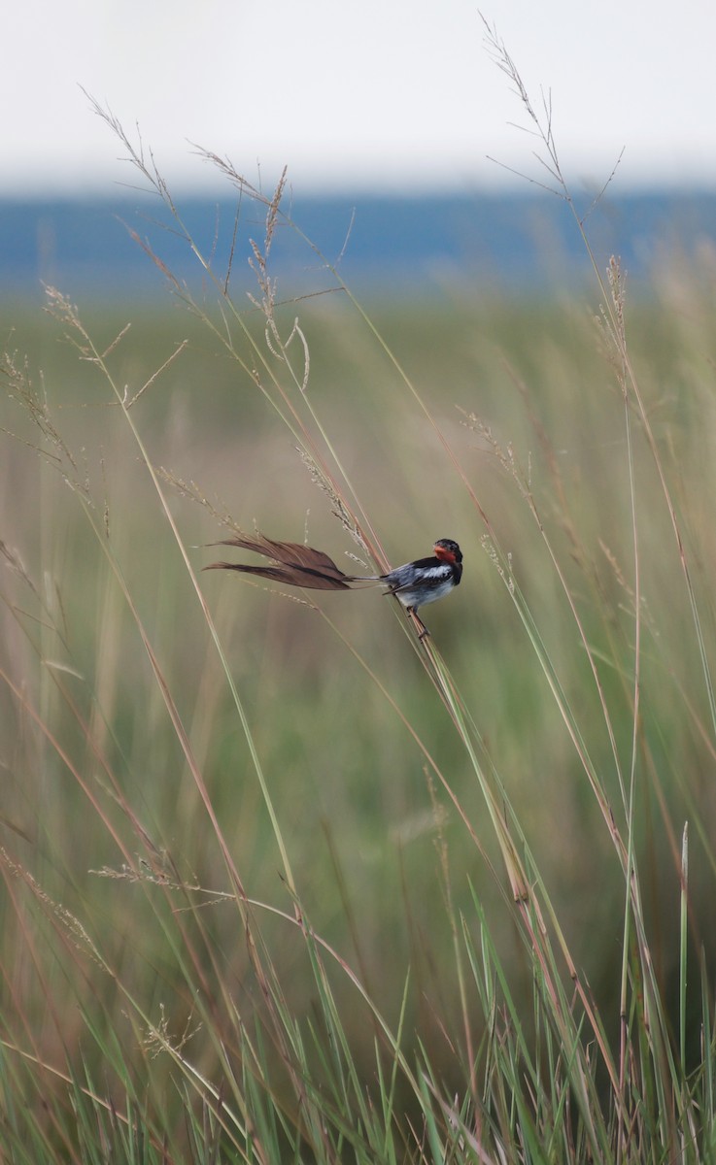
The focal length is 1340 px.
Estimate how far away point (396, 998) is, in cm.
198.8
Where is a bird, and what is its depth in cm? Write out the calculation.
Pixel: (332, 578)
Edge pixels: (204, 566), (459, 582)
Size in the image = sqrt((459 - 204)^2 + (582 - 566)^2) = 256 px
Physical size: about 29.0 cm
Distance = focal length * physical size / size in the image = 1340 * 29.0 / 256 = 151.8 cm
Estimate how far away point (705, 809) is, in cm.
202.6
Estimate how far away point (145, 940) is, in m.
2.008
